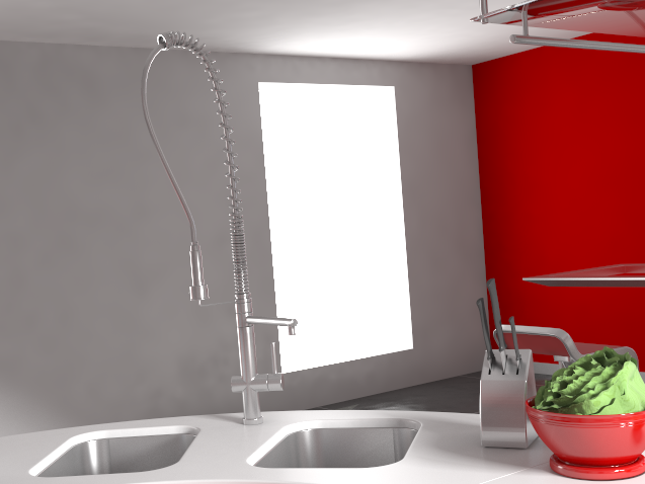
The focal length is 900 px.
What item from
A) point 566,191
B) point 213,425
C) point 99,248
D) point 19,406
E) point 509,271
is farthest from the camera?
point 509,271

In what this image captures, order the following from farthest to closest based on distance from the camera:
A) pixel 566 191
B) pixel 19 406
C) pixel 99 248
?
pixel 566 191 > pixel 99 248 > pixel 19 406

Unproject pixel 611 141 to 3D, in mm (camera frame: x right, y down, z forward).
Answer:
(2111, -734, 6778)

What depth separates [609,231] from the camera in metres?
6.84

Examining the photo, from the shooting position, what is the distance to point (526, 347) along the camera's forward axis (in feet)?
12.6

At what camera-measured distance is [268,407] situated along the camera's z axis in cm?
640

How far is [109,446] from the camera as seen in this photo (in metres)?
2.15

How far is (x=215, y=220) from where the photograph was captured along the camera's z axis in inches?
243

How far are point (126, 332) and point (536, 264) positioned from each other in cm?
344

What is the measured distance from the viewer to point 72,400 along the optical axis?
5.50 m

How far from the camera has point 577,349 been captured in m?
3.78

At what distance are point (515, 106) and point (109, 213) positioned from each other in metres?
3.52

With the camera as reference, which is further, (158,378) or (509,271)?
(509,271)

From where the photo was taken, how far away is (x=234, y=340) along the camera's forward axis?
246 inches

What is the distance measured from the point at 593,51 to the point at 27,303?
444 cm

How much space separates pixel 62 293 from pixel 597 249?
3967mm

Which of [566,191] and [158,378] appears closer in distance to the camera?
[158,378]

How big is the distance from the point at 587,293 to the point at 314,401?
2.27 meters

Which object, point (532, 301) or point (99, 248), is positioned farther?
point (532, 301)

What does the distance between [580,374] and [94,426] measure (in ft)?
4.01

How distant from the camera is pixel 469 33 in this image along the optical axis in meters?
6.46

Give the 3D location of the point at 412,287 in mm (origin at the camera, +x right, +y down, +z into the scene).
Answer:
(724, 366, 7295)

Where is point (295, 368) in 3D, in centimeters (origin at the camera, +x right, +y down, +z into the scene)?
(-21, 95, 669)
